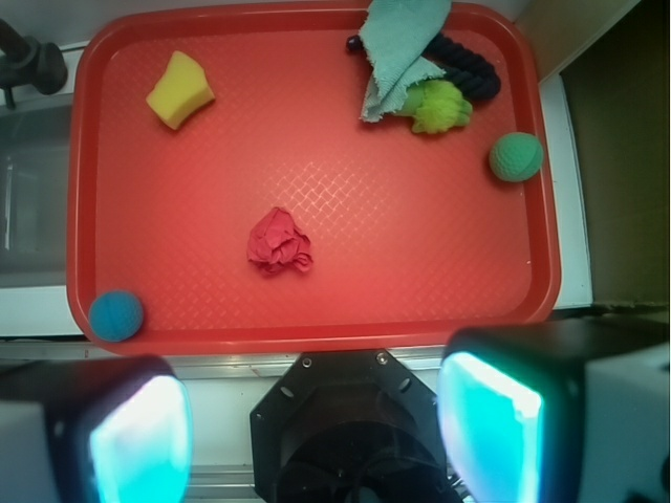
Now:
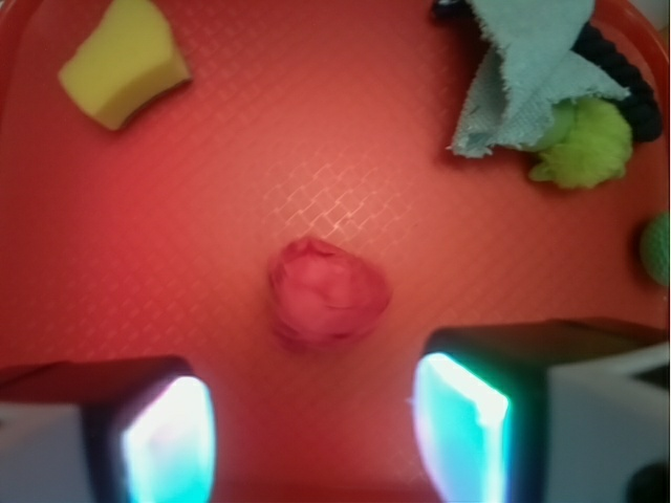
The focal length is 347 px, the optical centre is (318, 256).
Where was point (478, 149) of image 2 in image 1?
[376, 117]
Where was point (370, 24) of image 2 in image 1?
[312, 58]
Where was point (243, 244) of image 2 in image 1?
[253, 186]
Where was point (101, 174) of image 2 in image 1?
[168, 156]
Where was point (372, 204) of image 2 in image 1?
[324, 156]
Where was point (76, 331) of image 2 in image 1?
[158, 247]
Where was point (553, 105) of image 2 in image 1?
[407, 87]
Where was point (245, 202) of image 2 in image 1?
[252, 163]
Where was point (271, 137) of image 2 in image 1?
[263, 126]
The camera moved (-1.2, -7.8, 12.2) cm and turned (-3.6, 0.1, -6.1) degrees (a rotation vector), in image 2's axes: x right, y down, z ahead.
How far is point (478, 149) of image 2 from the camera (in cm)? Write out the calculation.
Match in image 1: (376, 117)
Lens distortion: small
Without the rotation = (376, 117) rotated by (3.6, -0.1, 6.1) degrees = (393, 98)
Parallax in x = 393 - 478 = -85 px
Pixels from centre = 393 - 318 = 75 px
Depth = (focal length * move right - pixels from centre * move ahead) / parallax = (347 * (-1.2) - 75 * 12.2) / (-85) = (-416.4 - 915) / (-85) = -1331.4 / (-85) = 15.7 cm
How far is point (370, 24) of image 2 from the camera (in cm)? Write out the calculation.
Match in image 1: (312, 58)
Lens distortion: too large to triangulate
Estimated depth: about 16.9 cm
